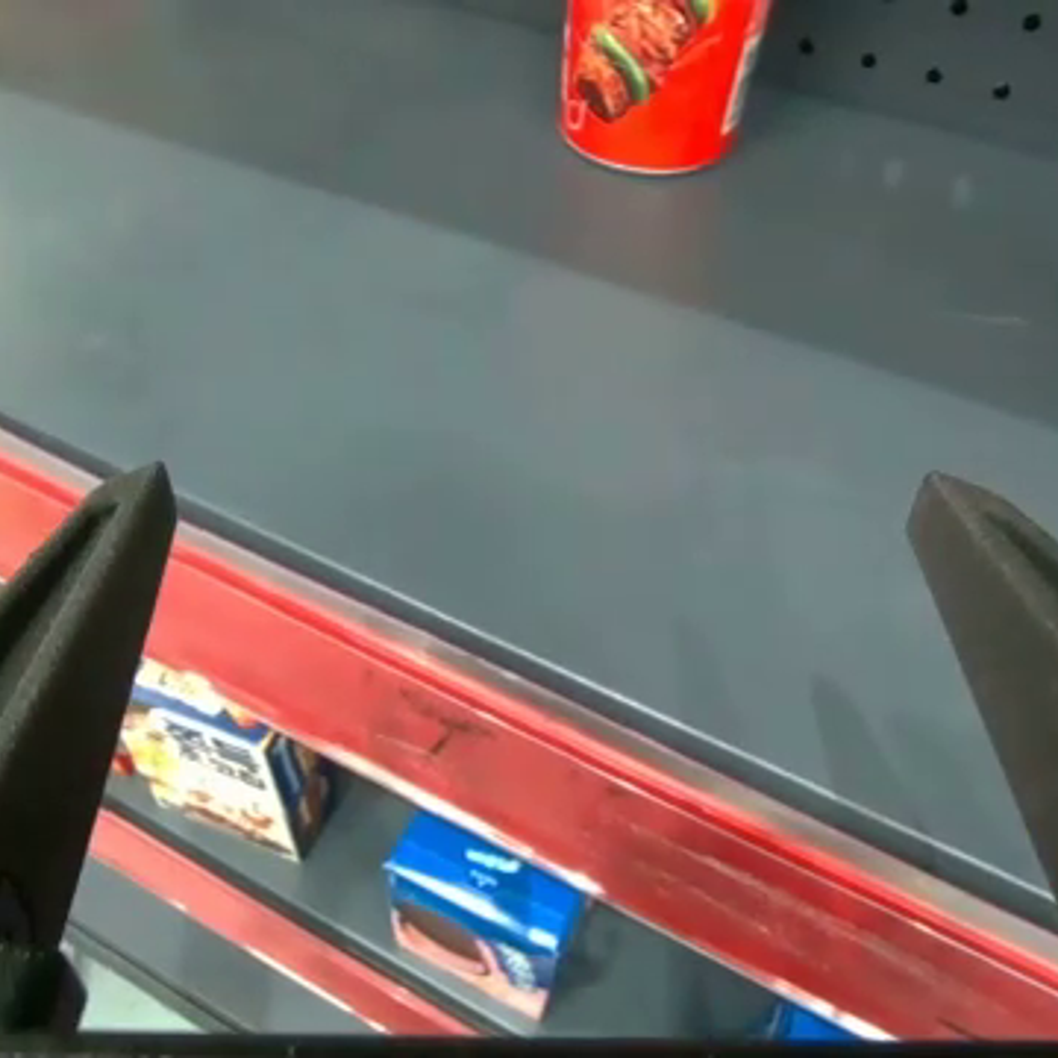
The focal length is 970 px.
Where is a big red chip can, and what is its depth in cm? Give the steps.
Position in the image: (656, 54)
Opposite edges: (562, 86), (745, 86)
Apparent span = 745 - 562 = 183 px
Real span ≈ 6.7 cm
Depth = focal length * real span / apparent span = 970 * 6.7 / 183 = 35.5 cm
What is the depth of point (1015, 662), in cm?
10.0
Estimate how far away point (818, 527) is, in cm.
26.2
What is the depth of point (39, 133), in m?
0.366
